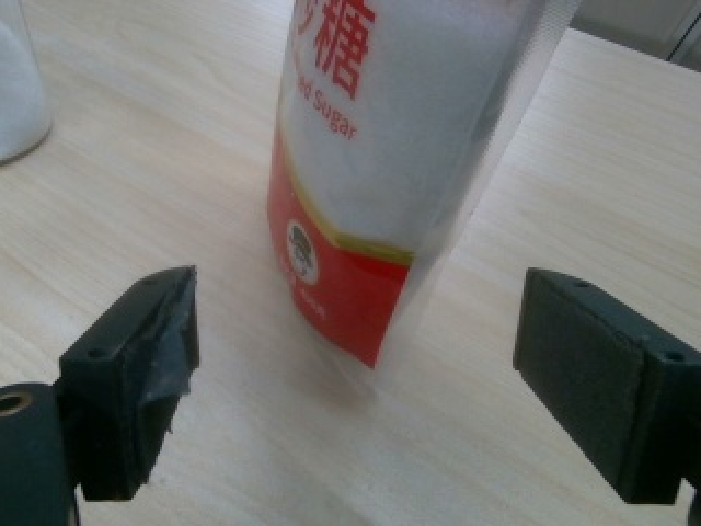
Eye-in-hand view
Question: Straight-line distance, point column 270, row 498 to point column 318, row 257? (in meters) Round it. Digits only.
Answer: 0.07

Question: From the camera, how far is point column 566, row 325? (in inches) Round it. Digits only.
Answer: 3

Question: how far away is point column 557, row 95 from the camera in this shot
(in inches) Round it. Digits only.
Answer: 14

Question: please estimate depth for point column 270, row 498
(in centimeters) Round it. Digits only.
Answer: 14

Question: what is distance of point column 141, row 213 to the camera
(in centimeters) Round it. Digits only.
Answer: 21

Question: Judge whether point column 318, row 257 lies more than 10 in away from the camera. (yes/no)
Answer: No.

